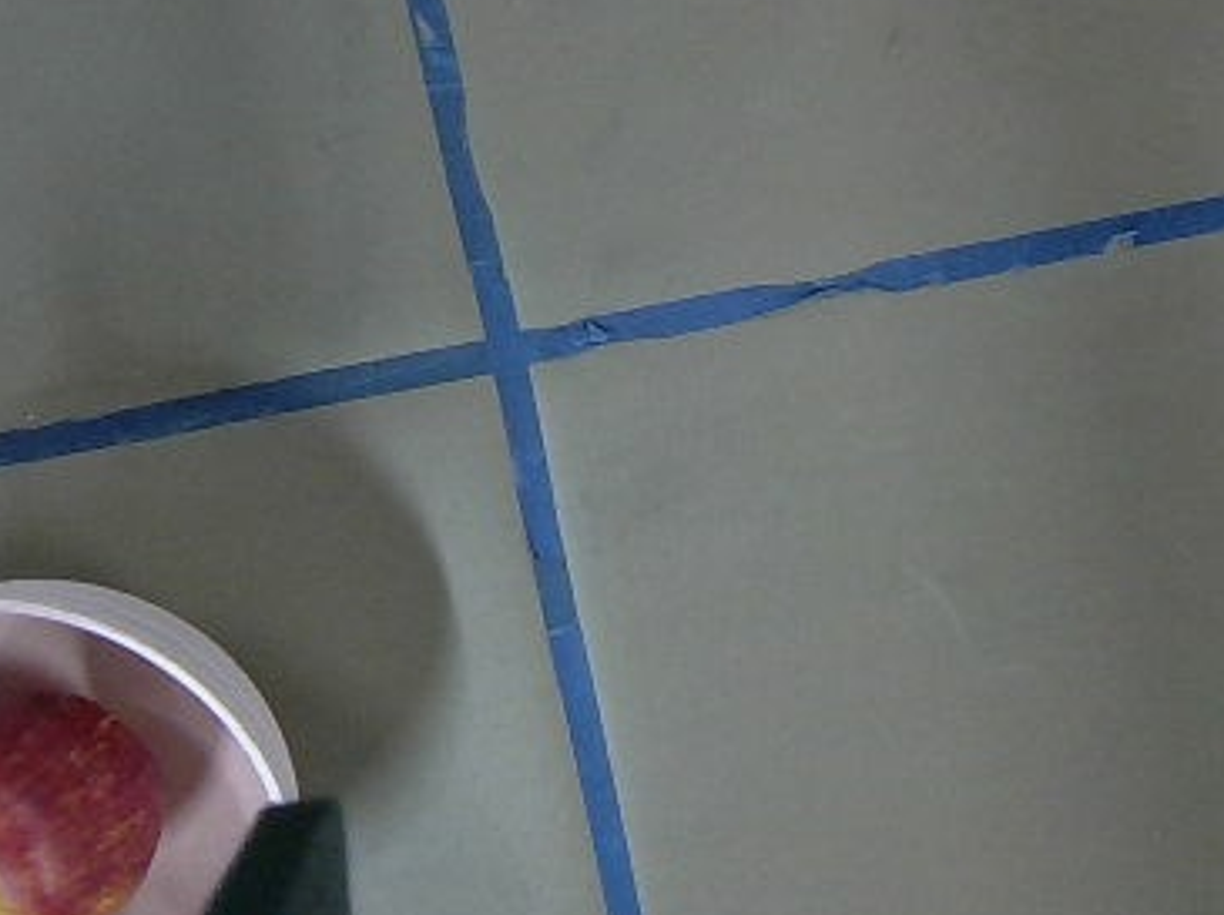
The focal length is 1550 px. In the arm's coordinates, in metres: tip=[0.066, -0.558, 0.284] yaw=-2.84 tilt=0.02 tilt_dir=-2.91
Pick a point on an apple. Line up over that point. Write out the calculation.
Apple: at (5, 836)
Where the gripper would land: (723, 379)
Error right in the picture ~ -0.182 m
Error up in the picture ~ -0.100 m
Picture right, in the arm's axes = (cos(yaw), sin(yaw)) = (cos(-2.84), sin(-2.84)) = (-0.955, -0.297)
Picture up, in the arm's axes = (-sin(yaw), cos(yaw)) = (0.297, -0.955)
Move = error right * picture right + error up * picture up = -0.182 * (-0.955, -0.297) + (-0.100) * (0.297, -0.955) = (0.144, 0.150) m
Goal = tip + move = (0.066, -0.558) + (0.144, 0.150) = (0.210, -0.408) m
Distance to move = sqrt(0.144**2 + 0.150**2) = 0.208 m
Lined up to begin with (within 0.02 m)? 0.208 >= 0.02, so no
